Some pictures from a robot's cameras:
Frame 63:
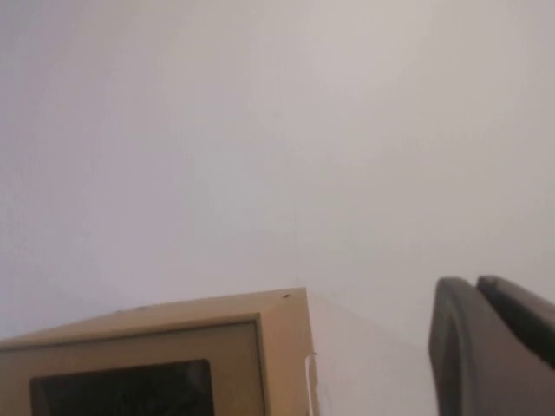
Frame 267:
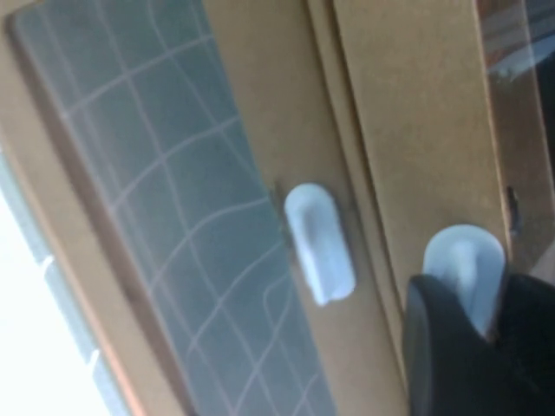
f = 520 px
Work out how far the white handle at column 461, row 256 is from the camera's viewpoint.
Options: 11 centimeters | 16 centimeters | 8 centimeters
11 centimeters

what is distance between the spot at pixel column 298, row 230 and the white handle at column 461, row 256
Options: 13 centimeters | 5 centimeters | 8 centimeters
5 centimeters

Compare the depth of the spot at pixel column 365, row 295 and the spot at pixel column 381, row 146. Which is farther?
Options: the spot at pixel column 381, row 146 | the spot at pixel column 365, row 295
the spot at pixel column 365, row 295

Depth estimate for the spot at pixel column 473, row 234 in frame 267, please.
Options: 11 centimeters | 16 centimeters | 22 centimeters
11 centimeters

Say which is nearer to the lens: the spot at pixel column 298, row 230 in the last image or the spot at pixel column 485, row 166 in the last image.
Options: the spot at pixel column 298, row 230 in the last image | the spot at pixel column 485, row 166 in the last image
the spot at pixel column 485, row 166 in the last image

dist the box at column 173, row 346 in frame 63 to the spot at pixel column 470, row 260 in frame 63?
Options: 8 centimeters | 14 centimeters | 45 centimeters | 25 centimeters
45 centimeters

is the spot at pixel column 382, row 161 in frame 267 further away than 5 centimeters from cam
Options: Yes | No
Yes

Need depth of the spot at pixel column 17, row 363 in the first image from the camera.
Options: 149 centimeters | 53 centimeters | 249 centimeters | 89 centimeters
53 centimeters

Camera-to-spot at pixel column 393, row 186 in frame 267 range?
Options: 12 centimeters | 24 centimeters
12 centimeters

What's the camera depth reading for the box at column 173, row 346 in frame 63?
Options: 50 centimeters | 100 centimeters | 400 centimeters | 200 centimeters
50 centimeters

